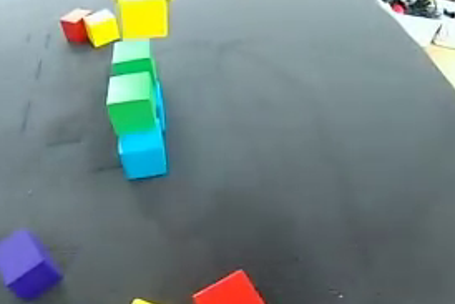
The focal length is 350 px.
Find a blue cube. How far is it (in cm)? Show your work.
Pixel: (140, 150)
Opposite edges: (119, 159), (165, 149)
Size in pixels = √((165 − 119)² + (159 − 149)²) = 47 px
Real size ≈ 3.3 cm
Depth = focal length × real size / size in pixels = 350 × 3.3 / 47 = 24.6 cm
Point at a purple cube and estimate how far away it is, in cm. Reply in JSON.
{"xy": [27, 266], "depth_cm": 19.5}
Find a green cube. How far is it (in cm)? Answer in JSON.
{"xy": [130, 98], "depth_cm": 22.0}
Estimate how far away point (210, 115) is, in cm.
29.1
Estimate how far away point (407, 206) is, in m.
0.23
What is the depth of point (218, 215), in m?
0.24
